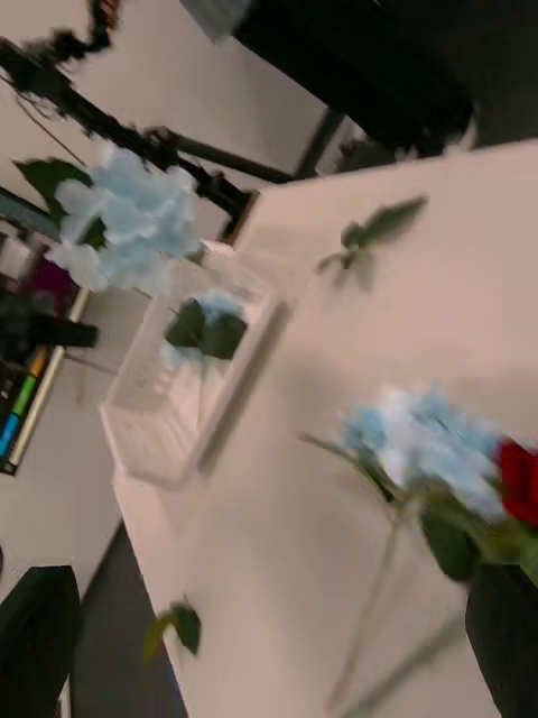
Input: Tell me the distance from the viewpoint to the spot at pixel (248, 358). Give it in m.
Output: Depth: 0.651 metres.
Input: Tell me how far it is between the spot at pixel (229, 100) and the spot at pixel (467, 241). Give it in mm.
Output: Estimated: 2286 millimetres.
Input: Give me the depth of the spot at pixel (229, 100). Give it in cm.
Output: 230.8 centimetres or so.
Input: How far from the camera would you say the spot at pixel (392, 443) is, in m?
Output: Estimated at 0.332 metres.
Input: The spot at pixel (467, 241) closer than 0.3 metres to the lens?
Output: No.
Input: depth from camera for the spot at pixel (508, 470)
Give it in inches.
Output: Somewhere near 10.5 inches.
